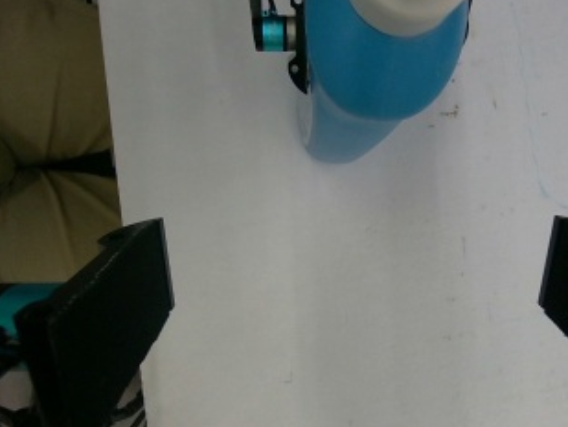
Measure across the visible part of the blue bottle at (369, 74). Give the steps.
True size ~ 4.6 cm
Endpoints: (309, 74), (451, 74)
Apparent size = 451 - 309 = 142 px
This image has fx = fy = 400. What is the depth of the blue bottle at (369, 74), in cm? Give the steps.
Distance from the camera = focal length * true size / apparent size = 400 * 4.6 / 142 = 13.0 cm
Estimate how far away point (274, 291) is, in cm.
27.9
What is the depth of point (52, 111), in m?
0.413
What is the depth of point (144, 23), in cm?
28.0
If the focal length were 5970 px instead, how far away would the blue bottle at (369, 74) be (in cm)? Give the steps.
Distance from the camera = focal length * true size / apparent size = 5970 * 4.6 / 142 = 193.4 cm
